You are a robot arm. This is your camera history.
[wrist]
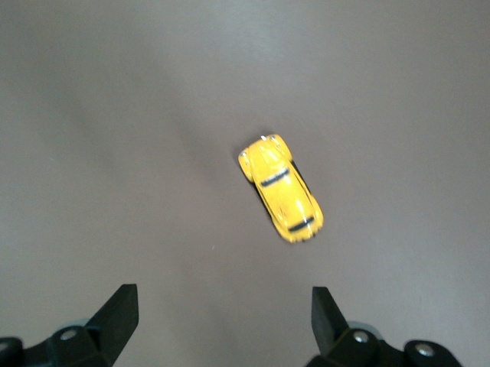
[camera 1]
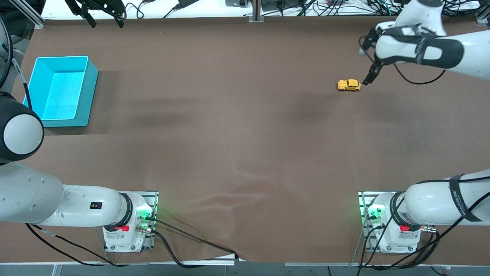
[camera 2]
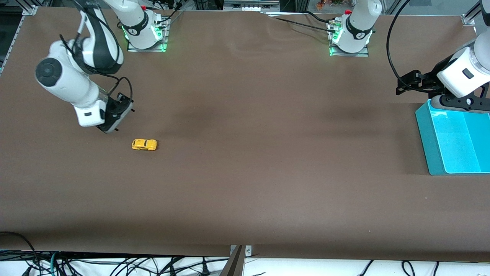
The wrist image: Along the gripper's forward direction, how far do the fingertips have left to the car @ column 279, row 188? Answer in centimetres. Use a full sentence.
The remaining forward travel before the fingers are even with the car @ column 279, row 188 is 10.6 cm.
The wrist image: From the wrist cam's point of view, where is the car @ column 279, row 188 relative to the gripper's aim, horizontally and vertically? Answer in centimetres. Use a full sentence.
To point right at the car @ column 279, row 188, I need to shift 4.1 cm right and 4.4 cm up.
